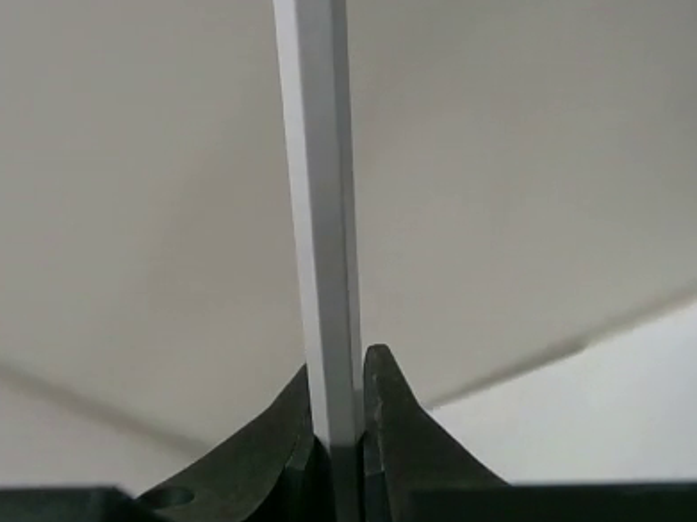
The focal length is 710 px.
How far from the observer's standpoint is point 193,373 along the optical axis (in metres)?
0.74

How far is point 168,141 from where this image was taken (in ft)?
1.44

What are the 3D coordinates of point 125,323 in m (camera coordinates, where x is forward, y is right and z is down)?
(0.673, -0.210, 0.059)

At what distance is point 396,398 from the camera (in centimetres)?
10.9

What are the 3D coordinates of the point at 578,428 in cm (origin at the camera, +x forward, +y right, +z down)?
(46.6, 15.5, 11.3)

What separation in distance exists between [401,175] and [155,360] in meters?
0.42

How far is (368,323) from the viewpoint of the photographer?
1.877 feet

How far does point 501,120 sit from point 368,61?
0.07 m

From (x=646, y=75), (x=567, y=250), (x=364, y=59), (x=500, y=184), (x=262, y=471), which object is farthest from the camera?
(x=567, y=250)

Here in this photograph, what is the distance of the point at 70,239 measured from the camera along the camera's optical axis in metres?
0.57

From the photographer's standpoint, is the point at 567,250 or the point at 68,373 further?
the point at 68,373

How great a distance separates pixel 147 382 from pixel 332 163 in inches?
29.66

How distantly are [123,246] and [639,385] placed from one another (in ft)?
1.28

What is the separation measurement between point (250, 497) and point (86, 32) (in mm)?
364

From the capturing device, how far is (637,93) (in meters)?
0.33

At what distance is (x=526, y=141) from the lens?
370mm

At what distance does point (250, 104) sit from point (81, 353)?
0.47 meters

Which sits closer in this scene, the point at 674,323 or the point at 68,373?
the point at 674,323

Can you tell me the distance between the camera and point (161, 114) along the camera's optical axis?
0.42 metres

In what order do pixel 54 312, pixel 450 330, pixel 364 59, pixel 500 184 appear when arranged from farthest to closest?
pixel 54 312, pixel 450 330, pixel 500 184, pixel 364 59

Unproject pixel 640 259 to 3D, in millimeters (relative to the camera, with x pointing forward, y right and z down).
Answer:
(425, 180, -1)

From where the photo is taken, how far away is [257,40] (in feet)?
1.17

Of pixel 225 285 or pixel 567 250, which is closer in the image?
pixel 567 250
